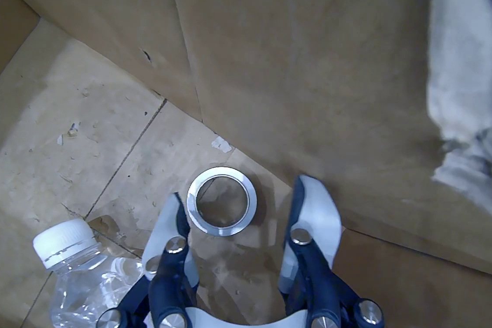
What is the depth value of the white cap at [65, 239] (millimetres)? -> About 121 millimetres.
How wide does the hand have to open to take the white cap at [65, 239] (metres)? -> About 0.020 metres.
